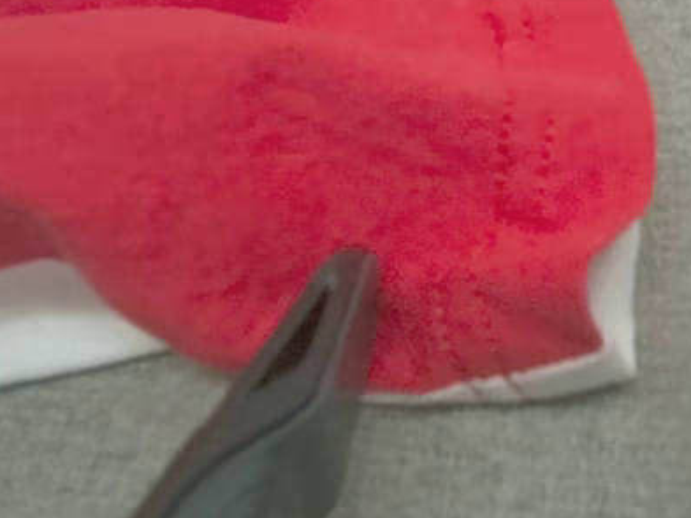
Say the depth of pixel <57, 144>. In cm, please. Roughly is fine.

The depth is 12 centimetres.

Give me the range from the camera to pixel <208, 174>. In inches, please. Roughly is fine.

Approximately 5 inches.

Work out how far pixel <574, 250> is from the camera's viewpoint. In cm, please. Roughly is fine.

10 centimetres or so.

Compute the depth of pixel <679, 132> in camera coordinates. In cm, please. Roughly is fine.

Approximately 12 centimetres.

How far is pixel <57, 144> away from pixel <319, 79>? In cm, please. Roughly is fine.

Roughly 3 centimetres in a straight line.

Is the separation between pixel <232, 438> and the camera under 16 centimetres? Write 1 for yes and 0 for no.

1

